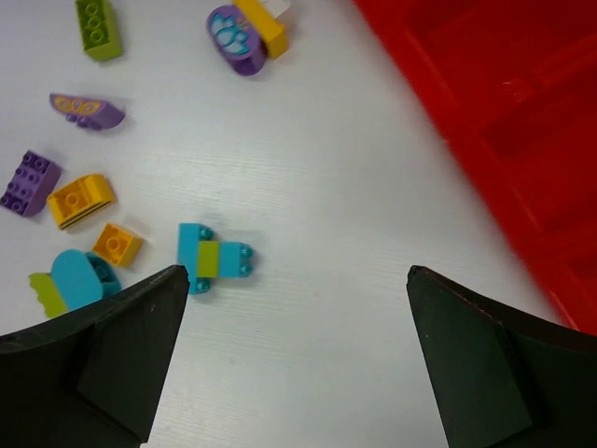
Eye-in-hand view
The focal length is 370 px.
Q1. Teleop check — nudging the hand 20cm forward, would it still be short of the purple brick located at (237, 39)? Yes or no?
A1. yes

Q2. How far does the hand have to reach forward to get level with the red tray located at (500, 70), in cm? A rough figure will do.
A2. Estimated 26cm.

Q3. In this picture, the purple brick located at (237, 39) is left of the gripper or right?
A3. That's left.

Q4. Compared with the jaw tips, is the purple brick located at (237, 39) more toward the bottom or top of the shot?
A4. The purple brick located at (237, 39) is nearer the top of the shot than the jaw tips.

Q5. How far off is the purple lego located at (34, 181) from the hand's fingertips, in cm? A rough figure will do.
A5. Something like 34cm.

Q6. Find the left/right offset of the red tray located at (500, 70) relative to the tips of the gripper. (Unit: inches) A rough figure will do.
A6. 8in right.

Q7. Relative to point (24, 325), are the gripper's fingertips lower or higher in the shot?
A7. In the shot, the gripper's fingertips appear higher than point (24, 325).

